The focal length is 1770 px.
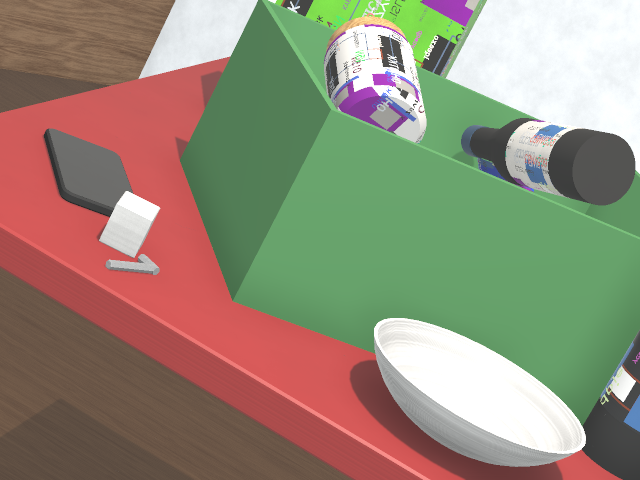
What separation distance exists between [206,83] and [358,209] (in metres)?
0.62

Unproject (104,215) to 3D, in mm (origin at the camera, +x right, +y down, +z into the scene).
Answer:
(-171, -19, 1402)

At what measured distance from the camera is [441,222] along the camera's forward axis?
54.11 inches

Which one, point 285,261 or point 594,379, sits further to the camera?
point 594,379

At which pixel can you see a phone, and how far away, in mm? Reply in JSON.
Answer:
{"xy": [86, 172], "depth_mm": 1449}

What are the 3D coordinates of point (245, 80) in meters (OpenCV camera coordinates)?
(-0.065, -0.139, 1.535)

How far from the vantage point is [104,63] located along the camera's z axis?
4962 mm

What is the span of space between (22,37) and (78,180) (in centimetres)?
334.1

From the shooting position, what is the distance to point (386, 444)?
4.105 feet

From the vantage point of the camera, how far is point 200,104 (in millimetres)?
1846

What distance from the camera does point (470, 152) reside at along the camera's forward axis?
1.65 meters

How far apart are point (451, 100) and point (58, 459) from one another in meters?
1.43

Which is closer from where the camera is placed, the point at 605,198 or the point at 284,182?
the point at 284,182

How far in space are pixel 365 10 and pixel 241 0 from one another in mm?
3180

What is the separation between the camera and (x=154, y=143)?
5.389ft

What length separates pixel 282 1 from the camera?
1.77 m

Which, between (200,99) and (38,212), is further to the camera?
(200,99)

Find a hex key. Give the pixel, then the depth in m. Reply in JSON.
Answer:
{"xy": [134, 266], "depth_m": 1.318}

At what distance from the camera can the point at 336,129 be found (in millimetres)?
1324
